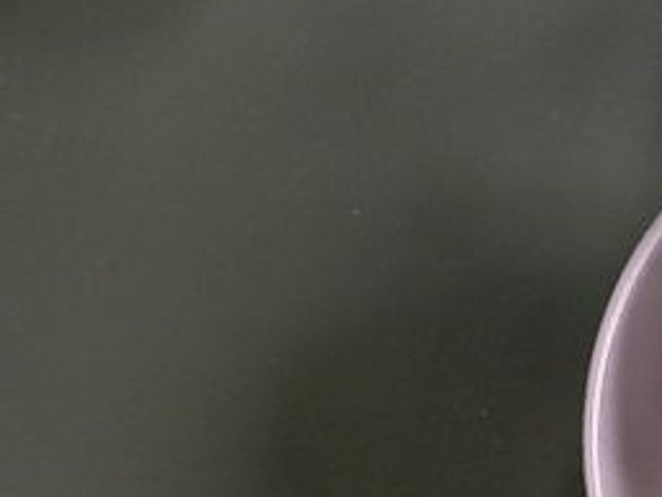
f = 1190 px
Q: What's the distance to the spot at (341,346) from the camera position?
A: 41.4 cm
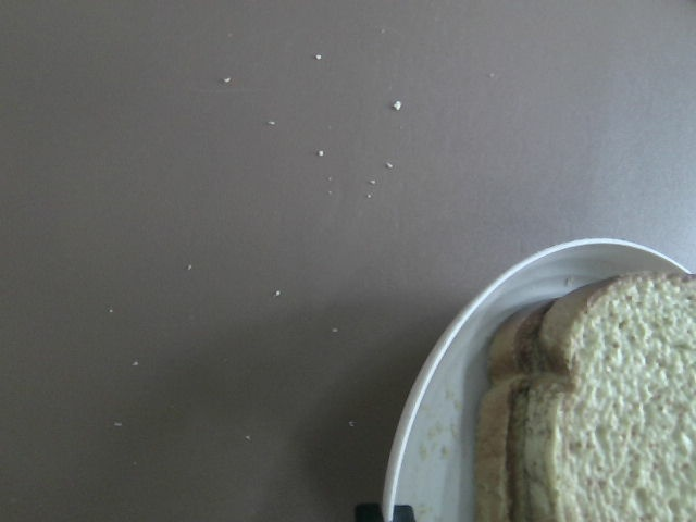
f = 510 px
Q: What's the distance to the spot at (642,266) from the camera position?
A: 22.0 cm
